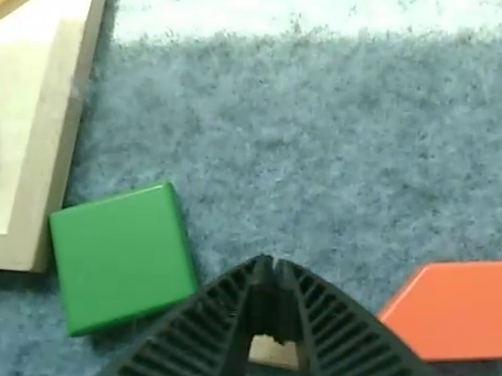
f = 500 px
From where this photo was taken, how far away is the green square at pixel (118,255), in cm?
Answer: 13.6cm.
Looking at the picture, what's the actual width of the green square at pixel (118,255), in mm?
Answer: 36mm.
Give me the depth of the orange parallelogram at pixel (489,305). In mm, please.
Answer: 133mm.
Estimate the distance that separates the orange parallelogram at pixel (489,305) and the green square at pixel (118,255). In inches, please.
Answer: 4.0in.
